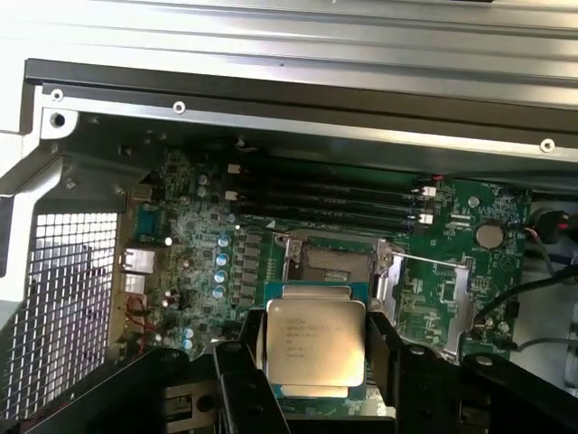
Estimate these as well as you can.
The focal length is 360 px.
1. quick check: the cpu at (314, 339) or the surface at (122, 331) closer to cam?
The cpu at (314, 339)
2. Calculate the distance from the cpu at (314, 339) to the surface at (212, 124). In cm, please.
9.3 centimetres
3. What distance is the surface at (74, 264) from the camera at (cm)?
21.4 centimetres
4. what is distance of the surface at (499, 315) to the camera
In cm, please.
28.0 centimetres
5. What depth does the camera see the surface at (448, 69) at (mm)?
300 millimetres
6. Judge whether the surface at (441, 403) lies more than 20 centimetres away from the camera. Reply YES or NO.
NO
